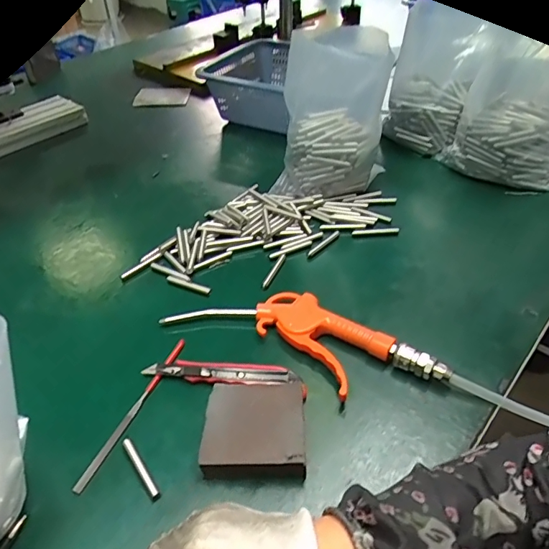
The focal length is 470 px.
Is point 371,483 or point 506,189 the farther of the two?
point 506,189

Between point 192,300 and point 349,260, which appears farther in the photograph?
point 349,260

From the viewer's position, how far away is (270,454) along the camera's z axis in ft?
1.15

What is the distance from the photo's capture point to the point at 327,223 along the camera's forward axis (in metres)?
0.63

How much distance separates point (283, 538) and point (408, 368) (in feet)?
0.71

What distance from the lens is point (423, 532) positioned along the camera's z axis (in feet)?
0.86

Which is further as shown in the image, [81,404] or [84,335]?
[84,335]

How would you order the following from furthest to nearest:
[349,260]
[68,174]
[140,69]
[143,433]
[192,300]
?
[140,69]
[68,174]
[349,260]
[192,300]
[143,433]

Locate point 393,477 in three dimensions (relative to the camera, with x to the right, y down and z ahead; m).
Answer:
(0.092, 0.157, 0.360)

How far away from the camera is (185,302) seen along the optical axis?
514 millimetres

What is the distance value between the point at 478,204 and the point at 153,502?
61.2cm

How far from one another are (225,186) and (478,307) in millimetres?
393

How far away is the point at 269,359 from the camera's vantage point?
18.34 inches

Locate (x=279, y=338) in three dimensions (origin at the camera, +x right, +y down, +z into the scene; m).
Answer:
(0.005, 0.065, 0.474)

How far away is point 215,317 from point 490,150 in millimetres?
450

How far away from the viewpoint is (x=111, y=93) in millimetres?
1041

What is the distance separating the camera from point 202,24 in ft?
4.57

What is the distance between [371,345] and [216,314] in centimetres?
16.3

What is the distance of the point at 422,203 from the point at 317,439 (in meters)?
0.50

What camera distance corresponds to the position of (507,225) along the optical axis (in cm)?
73.9

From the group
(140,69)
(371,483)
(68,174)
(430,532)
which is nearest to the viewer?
(430,532)

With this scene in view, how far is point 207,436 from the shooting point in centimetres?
36.3

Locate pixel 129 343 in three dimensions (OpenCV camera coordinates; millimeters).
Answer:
(-147, 70, 471)
